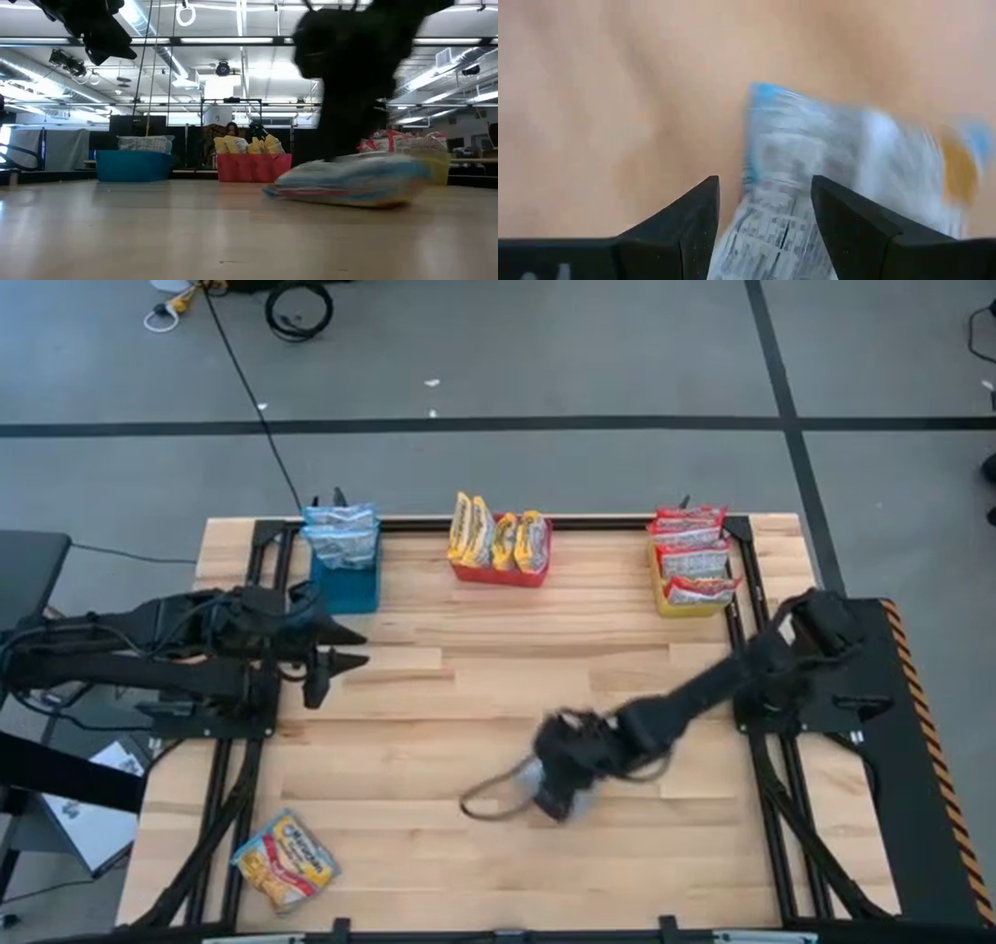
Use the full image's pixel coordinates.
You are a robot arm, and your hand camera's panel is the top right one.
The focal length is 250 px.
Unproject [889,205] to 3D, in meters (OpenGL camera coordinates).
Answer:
(0.074, -0.033, -0.129)

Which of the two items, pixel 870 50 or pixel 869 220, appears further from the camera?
pixel 870 50

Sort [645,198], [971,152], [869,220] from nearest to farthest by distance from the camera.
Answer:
1. [869,220]
2. [971,152]
3. [645,198]

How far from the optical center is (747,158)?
15.6 centimetres

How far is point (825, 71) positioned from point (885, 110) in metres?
0.040

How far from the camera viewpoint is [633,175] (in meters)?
0.179

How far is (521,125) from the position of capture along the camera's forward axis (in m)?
0.213

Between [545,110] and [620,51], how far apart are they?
0.084 m

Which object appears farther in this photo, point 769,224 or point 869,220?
point 769,224

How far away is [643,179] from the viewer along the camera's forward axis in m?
0.177

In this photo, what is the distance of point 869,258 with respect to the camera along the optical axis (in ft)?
0.222

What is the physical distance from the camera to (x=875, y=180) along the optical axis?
0.430 feet

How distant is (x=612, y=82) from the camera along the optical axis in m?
0.190

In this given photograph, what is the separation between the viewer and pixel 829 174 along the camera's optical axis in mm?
139

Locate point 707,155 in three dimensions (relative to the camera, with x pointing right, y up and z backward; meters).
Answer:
(-0.024, -0.010, -0.165)

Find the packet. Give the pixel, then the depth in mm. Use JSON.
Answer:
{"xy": [848, 155], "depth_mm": 137}

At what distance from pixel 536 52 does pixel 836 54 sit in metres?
0.242

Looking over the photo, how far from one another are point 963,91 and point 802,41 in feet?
0.293
